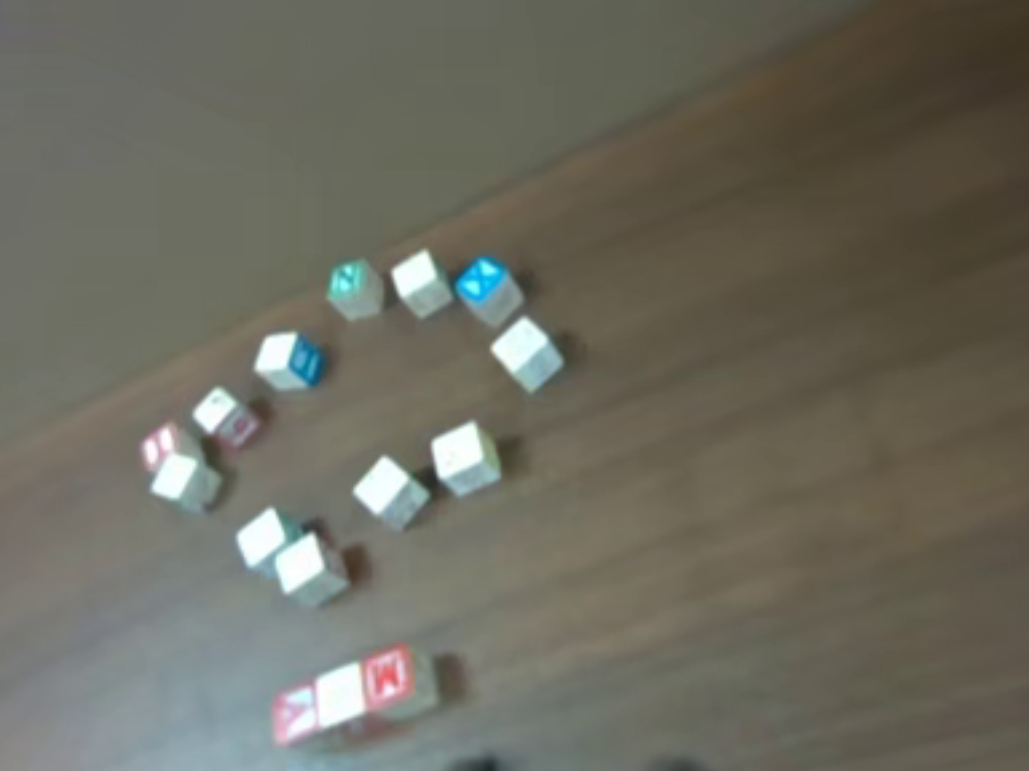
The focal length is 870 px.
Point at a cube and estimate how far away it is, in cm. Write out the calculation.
Pixel: (464, 451)
Edges: (453, 429), (479, 488)
Apparent size = √((479 − 453)² + (488 − 429)²) = 64 px
Real size ≈ 4.0 cm
Depth = focal length × real size ÷ apparent size = 870 × 4.0 ÷ 64 = 54.4 cm
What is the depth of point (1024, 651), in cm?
40.3
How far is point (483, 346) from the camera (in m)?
0.605
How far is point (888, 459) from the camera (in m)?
0.468
